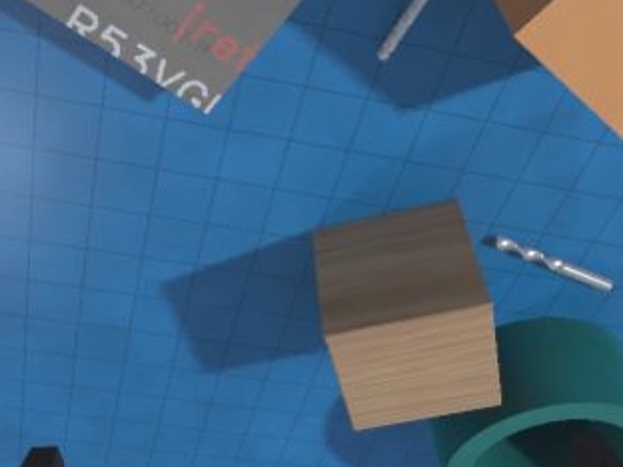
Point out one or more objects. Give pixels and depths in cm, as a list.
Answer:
- cube (406,316): 28.3 cm

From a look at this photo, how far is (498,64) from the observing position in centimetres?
28.7

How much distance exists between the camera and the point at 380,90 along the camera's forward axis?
29.0 centimetres

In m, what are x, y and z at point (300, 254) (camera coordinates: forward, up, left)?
(0.337, -0.009, 0.005)

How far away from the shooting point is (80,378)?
1.238ft

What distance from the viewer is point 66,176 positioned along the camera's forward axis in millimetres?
302

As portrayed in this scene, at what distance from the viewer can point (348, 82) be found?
28.6 cm

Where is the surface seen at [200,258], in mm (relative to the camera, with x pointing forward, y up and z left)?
(334, -10, 46)

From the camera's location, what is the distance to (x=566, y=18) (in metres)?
0.214

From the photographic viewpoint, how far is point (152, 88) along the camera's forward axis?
0.282m

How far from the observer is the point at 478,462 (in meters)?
0.405
